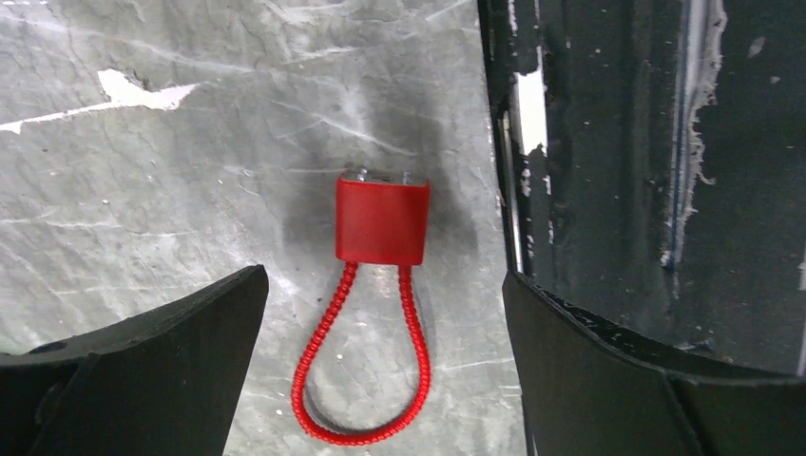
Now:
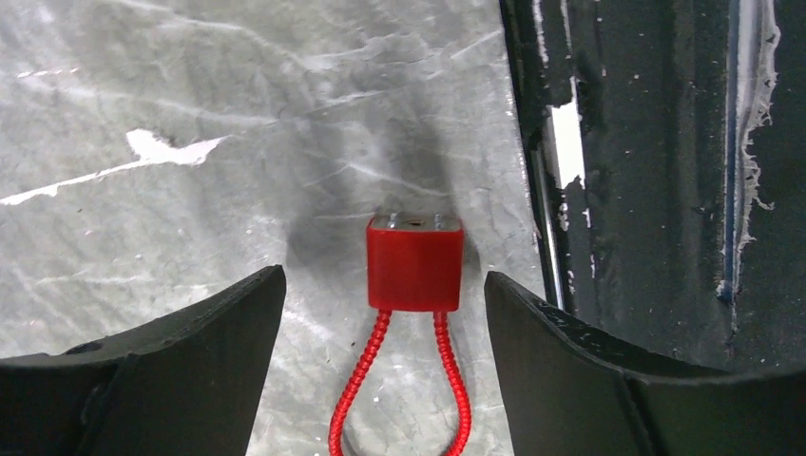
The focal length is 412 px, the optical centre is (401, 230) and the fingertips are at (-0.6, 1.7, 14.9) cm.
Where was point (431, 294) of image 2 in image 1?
[397, 249]
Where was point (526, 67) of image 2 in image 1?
[496, 35]
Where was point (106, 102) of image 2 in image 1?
[77, 38]
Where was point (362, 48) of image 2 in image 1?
[340, 4]
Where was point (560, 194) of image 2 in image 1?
[523, 160]
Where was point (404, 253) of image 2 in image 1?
[372, 208]
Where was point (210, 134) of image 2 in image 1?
[185, 79]
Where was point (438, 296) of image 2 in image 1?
[403, 252]
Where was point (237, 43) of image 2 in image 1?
out of view
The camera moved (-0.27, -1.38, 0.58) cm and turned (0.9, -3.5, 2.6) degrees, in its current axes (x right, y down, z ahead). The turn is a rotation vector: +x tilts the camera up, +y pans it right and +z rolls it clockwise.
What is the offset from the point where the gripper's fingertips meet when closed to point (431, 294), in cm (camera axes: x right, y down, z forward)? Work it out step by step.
Same point in image 1: (397, 249)
Lens distortion: small
Without the rotation = (397, 249) rotated by (-0.9, 3.5, -2.6) degrees = (423, 255)
Disparity in y = 255 - 294 = -39 px
Pixels from centre = 255 - 230 = 25 px
Depth = (focal length * move down - pixels from centre * move ahead) / disparity = (412 * (-1.38) - 25 * 0.58) / (-39) = (-568.56 - 14.5) / (-39) = -583.06 / (-39) = 15.0 cm
Right of the camera = (x - centre x) * depth / focal length = (431 - 401) * 15.0 / 412 = 1.1 cm
Down from the camera = (y - centre y) * depth / focal length = (294 - 230) * 15.0 / 412 = 2.3 cm
Offset = (right, down, depth) - fingertips = (1.1, 2.3, 15.0) - (-0.6, 1.7, 14.9) = (1.7, 0.6, 0.1) cm
Between the fingers? yes
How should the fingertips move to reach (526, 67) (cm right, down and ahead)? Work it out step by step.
Same point in image 1: (496, 35)
Lens distortion: small
Without the rotation = (496, 35) rotated by (-0.9, 3.5, -2.6) degrees = (513, 35)
Disparity in y = 35 - 67 = -32 px
Pixels from centre = 35 - 230 = -195 px
Depth = (focal length * move down - pixels from centre * move ahead) / disparity = (412 * (-1.38) - (-195) * 0.58) / (-32) = (-568.56 - (-113.1)) / (-32) = -455.46 / (-32) = 14.2 cm
Right of the camera = (x - centre x) * depth / focal length = (526 - 401) * 14.2 / 412 = 4.3 cm
Down from the camera = (y - centre y) * depth / focal length = (67 - 230) * 14.2 / 412 = -5.6 cm
Offset = (right, down, depth) - fingertips = (4.3, -5.6, 14.2) - (-0.6, 1.7, 14.9) = (4.9, -7.3, -0.7) cm
Between the fingers? no
